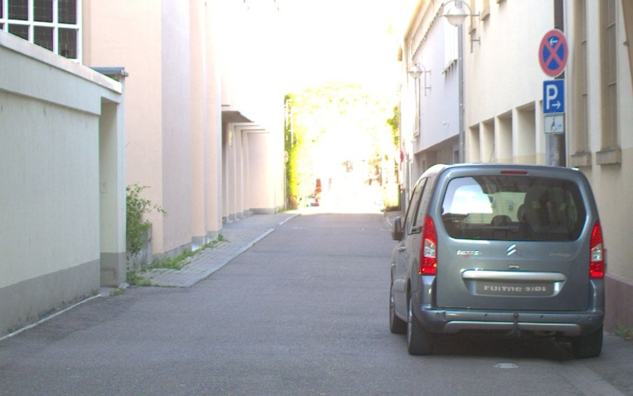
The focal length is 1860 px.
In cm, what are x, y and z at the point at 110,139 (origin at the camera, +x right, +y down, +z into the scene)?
(-272, -77, 2459)

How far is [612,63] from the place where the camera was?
67.8ft

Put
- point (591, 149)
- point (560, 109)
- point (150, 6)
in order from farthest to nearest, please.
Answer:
1. point (150, 6)
2. point (560, 109)
3. point (591, 149)

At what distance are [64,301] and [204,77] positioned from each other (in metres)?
17.7

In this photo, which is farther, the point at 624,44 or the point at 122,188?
the point at 122,188

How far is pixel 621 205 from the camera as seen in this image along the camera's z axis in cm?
2032

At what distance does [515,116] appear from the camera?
3317 centimetres

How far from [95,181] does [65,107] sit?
271cm

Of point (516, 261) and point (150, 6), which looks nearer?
point (516, 261)

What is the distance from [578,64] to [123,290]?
7.99 meters

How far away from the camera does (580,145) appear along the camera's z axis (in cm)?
2357

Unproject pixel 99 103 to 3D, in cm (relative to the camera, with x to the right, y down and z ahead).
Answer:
(-272, -118, 2333)

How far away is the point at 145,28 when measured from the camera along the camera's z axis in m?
32.9

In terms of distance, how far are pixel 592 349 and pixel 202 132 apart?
21.4 m

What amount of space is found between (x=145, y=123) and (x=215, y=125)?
9637 mm

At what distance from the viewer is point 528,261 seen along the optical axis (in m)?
16.6

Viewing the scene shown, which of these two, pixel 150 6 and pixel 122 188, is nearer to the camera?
pixel 122 188

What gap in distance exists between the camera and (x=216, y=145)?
140 ft

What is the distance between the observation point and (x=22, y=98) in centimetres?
1819

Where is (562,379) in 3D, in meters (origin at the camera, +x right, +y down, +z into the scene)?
(2.10, 1.54, 15.84)

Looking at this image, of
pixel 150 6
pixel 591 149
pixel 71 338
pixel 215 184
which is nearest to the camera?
pixel 71 338

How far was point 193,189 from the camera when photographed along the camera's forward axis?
3548cm

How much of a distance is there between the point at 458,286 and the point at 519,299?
21.9 inches
